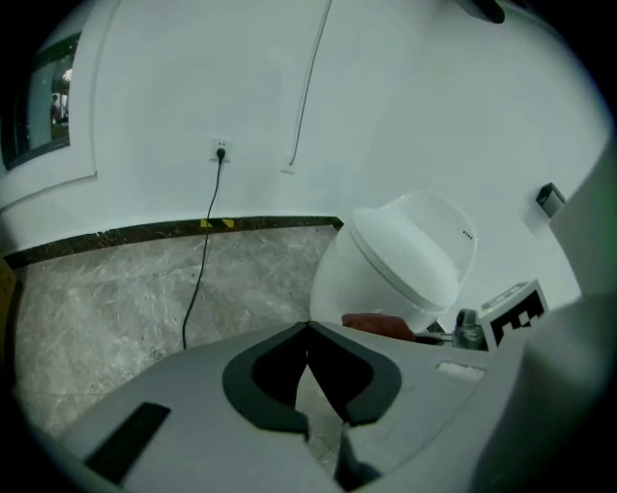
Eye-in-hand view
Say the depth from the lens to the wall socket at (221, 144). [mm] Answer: 467 mm
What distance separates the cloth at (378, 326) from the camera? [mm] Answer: 162 mm
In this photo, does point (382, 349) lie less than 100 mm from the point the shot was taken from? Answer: yes
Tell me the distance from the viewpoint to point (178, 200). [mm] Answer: 492 mm
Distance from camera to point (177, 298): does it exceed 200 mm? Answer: yes
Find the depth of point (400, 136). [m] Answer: 0.74 m
